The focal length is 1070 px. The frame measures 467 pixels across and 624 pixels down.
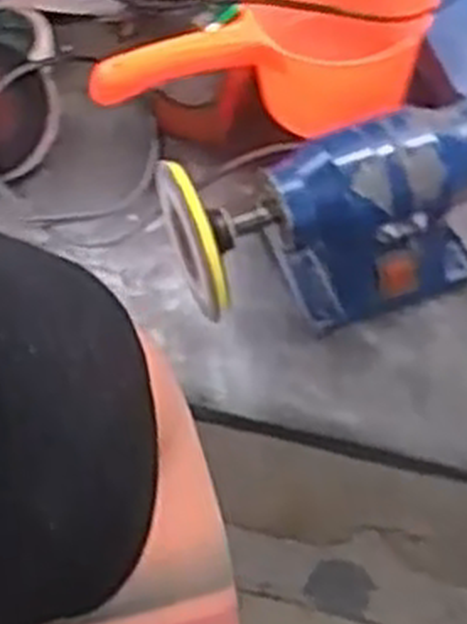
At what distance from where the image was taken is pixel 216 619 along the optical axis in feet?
1.238

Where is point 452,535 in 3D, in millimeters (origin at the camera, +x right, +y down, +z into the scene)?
(299, 304, 1507)

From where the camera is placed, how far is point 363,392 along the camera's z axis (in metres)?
0.852

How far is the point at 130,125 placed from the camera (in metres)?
0.950

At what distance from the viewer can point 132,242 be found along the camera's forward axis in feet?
2.911

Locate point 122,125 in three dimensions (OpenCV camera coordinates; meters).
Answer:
(-0.101, -0.169, 0.952)

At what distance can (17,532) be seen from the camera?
276 mm

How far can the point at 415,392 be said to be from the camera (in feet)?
2.785

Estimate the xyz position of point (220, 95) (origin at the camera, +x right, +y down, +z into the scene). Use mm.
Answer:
(-12, -183, 892)

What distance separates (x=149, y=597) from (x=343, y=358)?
506 millimetres

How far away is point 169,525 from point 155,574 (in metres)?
0.017

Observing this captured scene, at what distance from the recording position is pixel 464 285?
0.872 m

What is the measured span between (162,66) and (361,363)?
0.923 feet

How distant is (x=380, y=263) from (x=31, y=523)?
564 mm

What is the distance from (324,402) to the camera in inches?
32.91

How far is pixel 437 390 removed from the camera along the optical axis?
0.845m
